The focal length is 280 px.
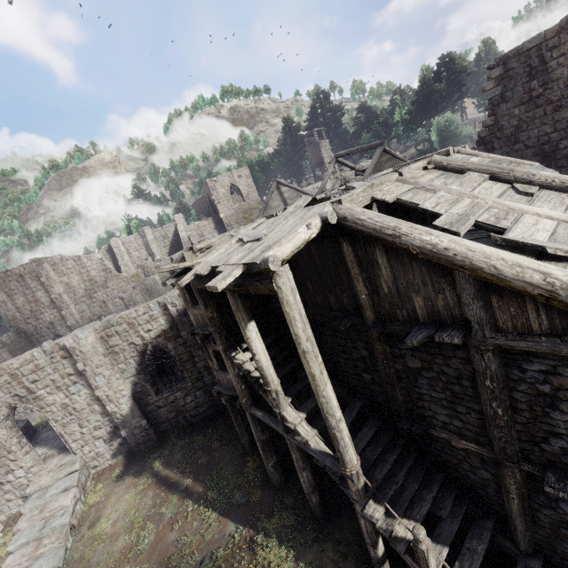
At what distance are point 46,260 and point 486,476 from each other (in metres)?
38.6

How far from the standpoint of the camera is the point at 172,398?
52.1 feet

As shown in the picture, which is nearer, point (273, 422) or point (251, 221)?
point (273, 422)

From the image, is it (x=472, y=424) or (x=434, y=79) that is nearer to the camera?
(x=472, y=424)

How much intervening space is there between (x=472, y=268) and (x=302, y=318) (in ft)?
10.5

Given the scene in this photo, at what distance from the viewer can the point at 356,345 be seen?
26.5 ft

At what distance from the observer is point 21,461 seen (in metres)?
14.4

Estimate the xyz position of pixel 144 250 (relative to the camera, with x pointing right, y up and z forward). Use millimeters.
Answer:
(-20164, 4801, 40969)

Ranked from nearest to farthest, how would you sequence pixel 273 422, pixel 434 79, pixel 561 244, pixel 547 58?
pixel 561 244 → pixel 273 422 → pixel 547 58 → pixel 434 79

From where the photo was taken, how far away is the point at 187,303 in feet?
36.6

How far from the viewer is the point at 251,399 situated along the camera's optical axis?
33.8 ft

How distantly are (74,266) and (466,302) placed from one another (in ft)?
120

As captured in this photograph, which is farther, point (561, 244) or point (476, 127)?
point (476, 127)

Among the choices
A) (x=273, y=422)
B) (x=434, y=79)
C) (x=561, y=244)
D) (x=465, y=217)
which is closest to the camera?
(x=561, y=244)

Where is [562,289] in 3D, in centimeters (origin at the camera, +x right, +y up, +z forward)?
(408, -8, 416)

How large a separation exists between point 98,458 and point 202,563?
8.95m

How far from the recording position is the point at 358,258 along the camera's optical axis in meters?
6.75

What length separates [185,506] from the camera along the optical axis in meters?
12.2

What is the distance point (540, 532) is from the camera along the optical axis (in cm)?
613

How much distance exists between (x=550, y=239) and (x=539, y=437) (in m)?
3.71

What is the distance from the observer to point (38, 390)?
14.1 metres

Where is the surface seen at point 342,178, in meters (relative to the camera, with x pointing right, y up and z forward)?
(8.94, 16.18, 43.69)

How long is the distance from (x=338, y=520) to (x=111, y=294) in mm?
32069
